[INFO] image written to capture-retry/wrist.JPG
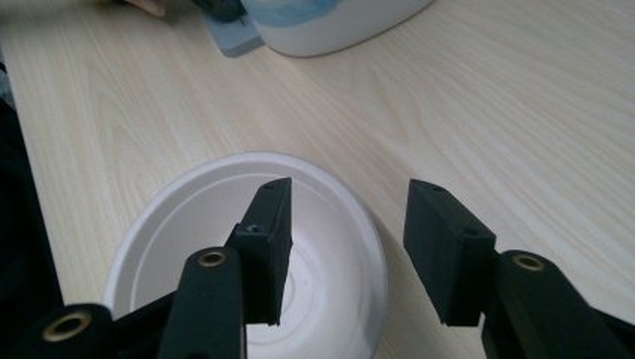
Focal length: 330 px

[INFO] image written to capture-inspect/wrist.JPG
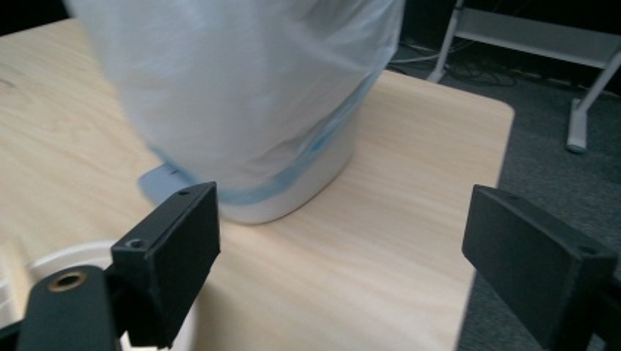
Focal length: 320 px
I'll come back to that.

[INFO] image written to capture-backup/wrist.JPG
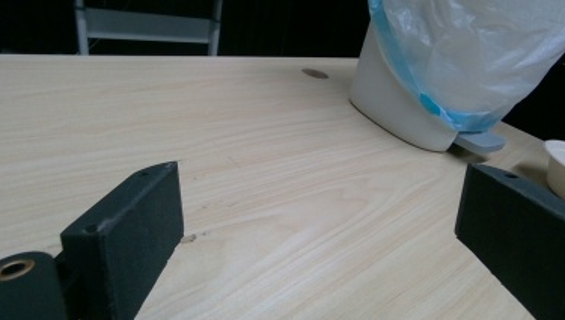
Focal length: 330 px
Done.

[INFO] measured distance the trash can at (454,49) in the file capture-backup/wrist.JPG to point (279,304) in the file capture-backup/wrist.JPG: 30.0 centimeters
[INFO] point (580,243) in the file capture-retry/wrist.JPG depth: 17.8 centimeters
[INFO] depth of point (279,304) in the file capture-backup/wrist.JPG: 18.2 centimeters
